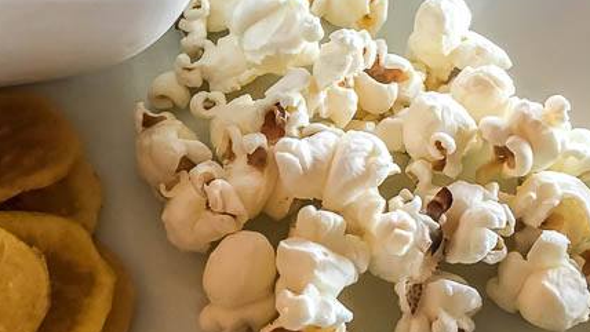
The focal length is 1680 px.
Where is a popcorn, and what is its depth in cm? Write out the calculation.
Pixel: (317, 270)
Edge pixels: (303, 328), (330, 212)
Apparent size = √((330 − 303)² + (328 − 212)²) = 119 px
True size ≈ 2.3 cm
Depth = focal length × true size ÷ apparent size = 1680 × 2.3 ÷ 119 = 32.5 cm
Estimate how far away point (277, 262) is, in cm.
33.2
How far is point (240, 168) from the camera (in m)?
0.346
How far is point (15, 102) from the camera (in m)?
0.368
